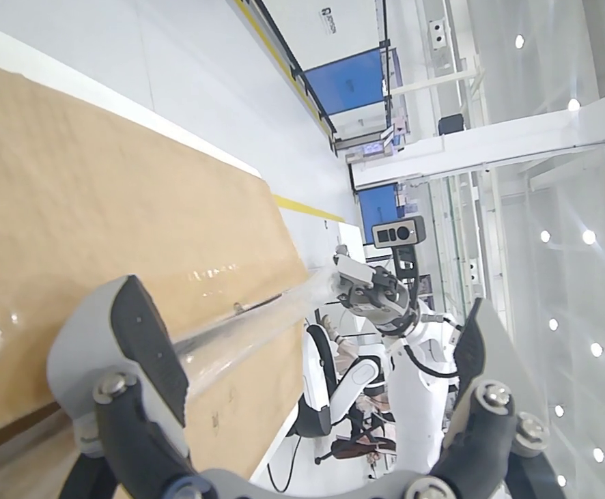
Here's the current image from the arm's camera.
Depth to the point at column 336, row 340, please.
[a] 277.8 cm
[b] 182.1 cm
a
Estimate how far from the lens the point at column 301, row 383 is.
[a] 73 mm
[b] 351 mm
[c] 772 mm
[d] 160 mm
b
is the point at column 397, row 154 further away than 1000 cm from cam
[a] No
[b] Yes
a
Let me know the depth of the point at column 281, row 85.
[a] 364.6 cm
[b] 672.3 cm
a
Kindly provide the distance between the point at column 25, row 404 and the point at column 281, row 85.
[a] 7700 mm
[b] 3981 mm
b
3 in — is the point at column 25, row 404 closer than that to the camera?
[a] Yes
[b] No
b
